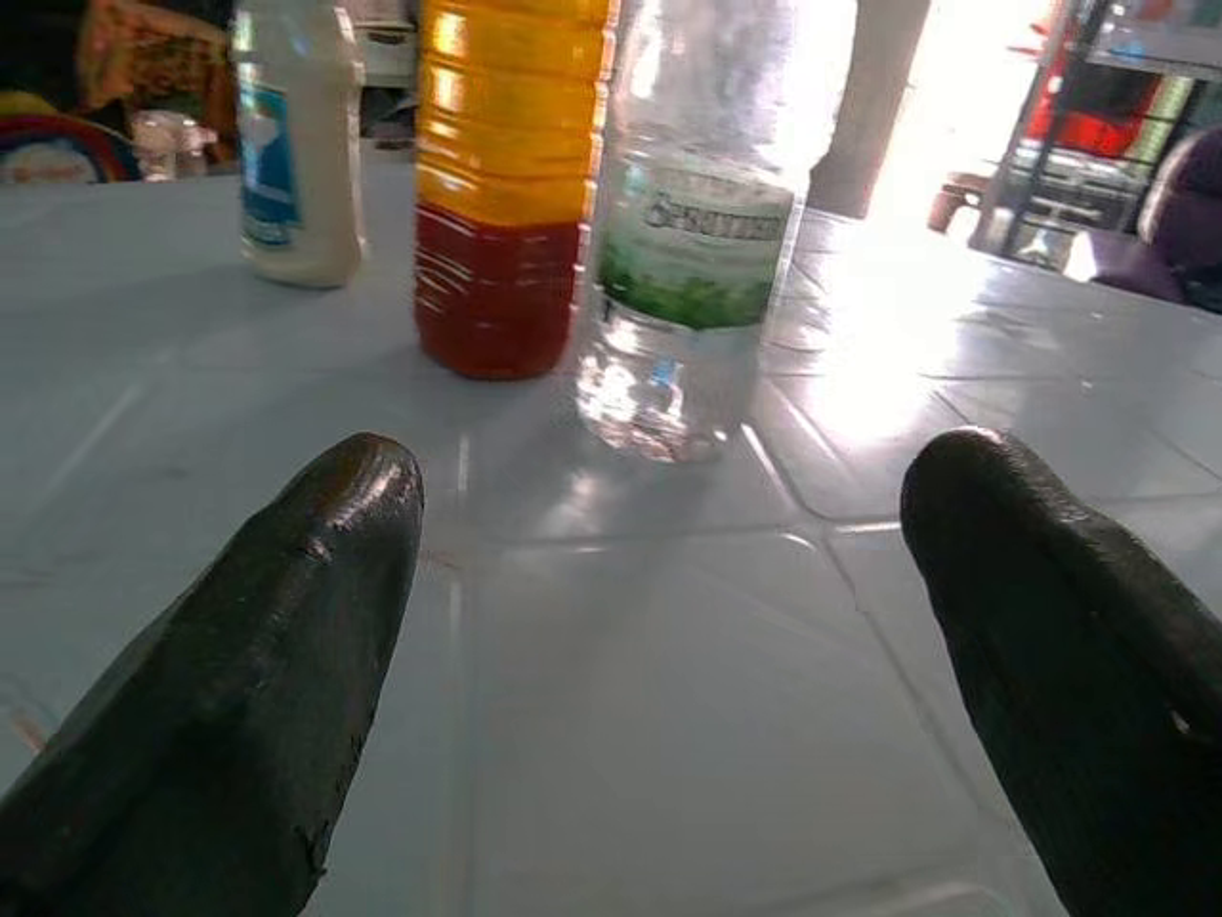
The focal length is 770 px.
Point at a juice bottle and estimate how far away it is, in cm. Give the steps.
Location: (510, 182)
Edges: (415, 183), (586, 192)
Apparent span = sqrt((586 - 415)^2 + (192 - 183)^2) = 171 px
Physical span ≈ 6.2 cm
Distance = focal length * physical span / apparent span = 770 * 6.2 / 171 = 27.9 cm
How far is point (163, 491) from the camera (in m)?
0.21
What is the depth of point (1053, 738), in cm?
7.1
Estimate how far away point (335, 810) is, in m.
0.07
